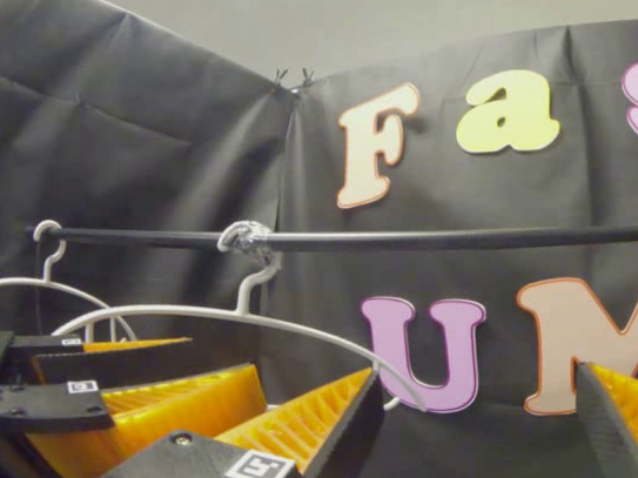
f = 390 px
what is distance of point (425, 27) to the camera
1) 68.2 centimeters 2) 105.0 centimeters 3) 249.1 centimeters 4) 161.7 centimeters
2) 105.0 centimeters
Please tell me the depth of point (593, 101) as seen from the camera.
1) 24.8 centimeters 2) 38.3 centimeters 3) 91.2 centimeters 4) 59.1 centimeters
4) 59.1 centimeters
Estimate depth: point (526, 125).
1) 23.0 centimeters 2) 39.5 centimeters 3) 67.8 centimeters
3) 67.8 centimeters
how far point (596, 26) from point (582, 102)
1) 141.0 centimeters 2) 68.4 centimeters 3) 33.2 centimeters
3) 33.2 centimeters
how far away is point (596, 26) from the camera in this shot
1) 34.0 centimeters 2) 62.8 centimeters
2) 62.8 centimeters
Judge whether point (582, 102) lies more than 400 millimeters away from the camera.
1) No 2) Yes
2) Yes
